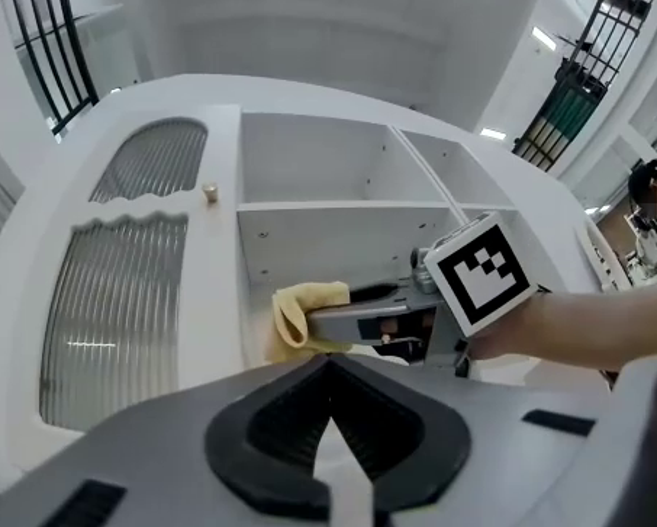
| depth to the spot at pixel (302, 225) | 34 cm |
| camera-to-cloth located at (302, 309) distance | 21 cm |
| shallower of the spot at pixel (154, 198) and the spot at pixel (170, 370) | the spot at pixel (170, 370) |
